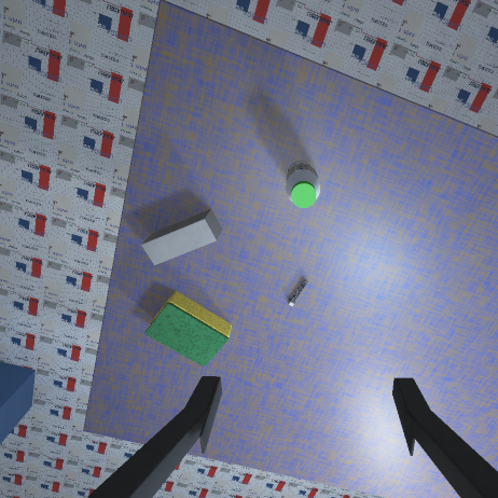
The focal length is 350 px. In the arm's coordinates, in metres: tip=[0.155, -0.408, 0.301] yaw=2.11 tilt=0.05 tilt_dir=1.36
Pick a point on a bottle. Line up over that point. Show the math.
Bottle: at (302, 183)
Where the gripper would land: (298, 199)
Error right in the picture: about 0.005 m
Error up in the picture: about 0.019 m
Picture right, in the arm's axes = (cos(yaw), sin(yaw)) = (cos(2.11), sin(2.11)) = (-0.513, 0.858)
Picture up, in the arm's axes = (-sin(yaw), cos(yaw)) = (-0.858, -0.513)
Move = error right * picture right + error up * picture up = 0.005 * (-0.513, 0.858) + 0.019 * (-0.858, -0.513) = (-0.019, -0.005) m
New position = tip + move = (0.155, -0.408) + (-0.019, -0.005) = (0.136, -0.413) m
Length of the move = sqrt((-0.019)^2 + (-0.005)^2) = 0.01965 m
Lined up before moving (within 0.02 m)? 0.01965 < 0.02, so yes
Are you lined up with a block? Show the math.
Block: at (182, 237)
Where the gripper would land: (298, 199)
Error right in the picture: about -0.165 m
Error up in the picture: about -0.073 m
Picture right, in the arm's axes = (cos(yaw), sin(yaw)) = (cos(2.11), sin(2.11)) = (-0.513, 0.858)
Picture up, in the arm's axes = (-sin(yaw), cos(yaw)) = (-0.858, -0.513)
Move = error right * picture right + error up * picture up = -0.165 * (-0.513, 0.858) + (-0.073) * (-0.858, -0.513) = (0.147, -0.104) m
New position = tip + move = (0.155, -0.408) + (0.147, -0.104) = (0.302, -0.512) m
Length of the move = sqrt(0.147^2 + (-0.104)^2) = 0.180 m
Lined up (within 0.02 m)? 0.180 >= 0.02, so no
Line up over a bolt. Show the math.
Bolt: at (296, 293)
Where the gripper would land: (298, 199)
Error right in the picture: about -0.003 m
Error up in the picture: about -0.190 m
Picture right, in the arm's axes = (cos(yaw), sin(yaw)) = (cos(2.11), sin(2.11)) = (-0.513, 0.858)
Picture up, in the arm's axes = (-sin(yaw), cos(yaw)) = (-0.858, -0.513)
Move = error right * picture right + error up * picture up = -0.003 * (-0.513, 0.858) + (-0.190) * (-0.858, -0.513) = (0.165, 0.095) m
New position = tip + move = (0.155, -0.408) + (0.165, 0.095) = (0.320, -0.313) m
Length of the move = sqrt(0.165^2 + 0.095^2) = 0.190 m
Lined up before moving (within 0.02 m)? 0.190 >= 0.02, so no
